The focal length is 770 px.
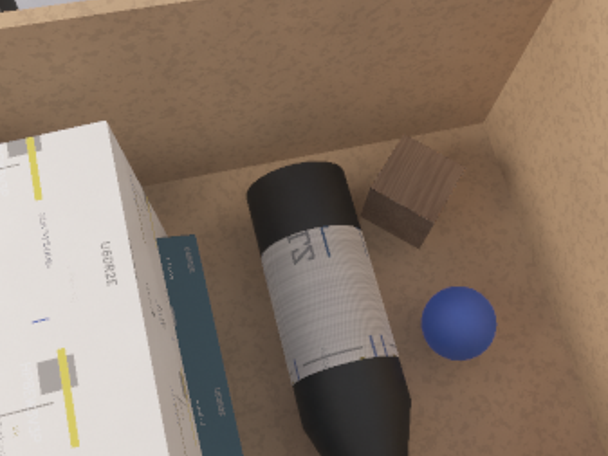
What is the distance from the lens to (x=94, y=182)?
0.31m

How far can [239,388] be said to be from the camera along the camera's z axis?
43.9 cm

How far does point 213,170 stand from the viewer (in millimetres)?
486

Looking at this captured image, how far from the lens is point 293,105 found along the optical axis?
1.434ft

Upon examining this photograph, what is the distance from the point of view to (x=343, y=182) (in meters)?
0.44

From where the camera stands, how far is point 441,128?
51.2 cm

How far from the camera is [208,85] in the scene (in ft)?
1.31

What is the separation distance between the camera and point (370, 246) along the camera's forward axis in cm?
47.9
